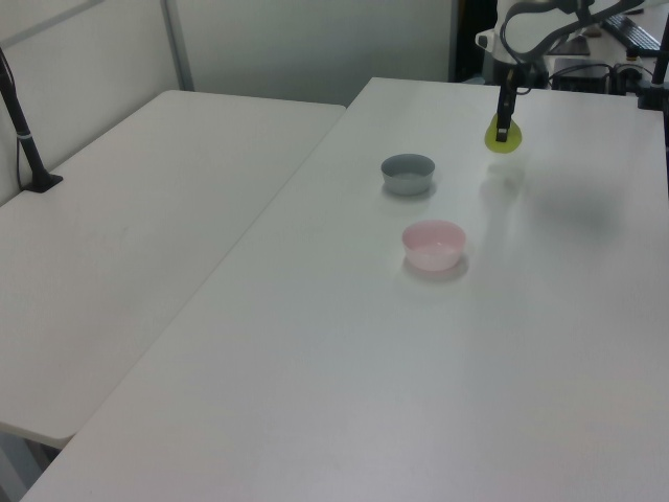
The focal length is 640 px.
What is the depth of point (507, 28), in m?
1.11
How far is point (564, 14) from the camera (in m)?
1.04
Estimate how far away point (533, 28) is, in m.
1.08
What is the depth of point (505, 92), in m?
1.29
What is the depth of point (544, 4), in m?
1.06
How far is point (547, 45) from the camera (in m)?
1.08
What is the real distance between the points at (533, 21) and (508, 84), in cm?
21.5
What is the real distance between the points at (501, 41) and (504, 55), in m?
0.03
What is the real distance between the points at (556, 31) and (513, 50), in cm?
8.4
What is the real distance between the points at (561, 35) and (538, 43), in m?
0.04
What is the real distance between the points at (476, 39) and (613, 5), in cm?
35.9
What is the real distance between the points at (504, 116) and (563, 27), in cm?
26.8
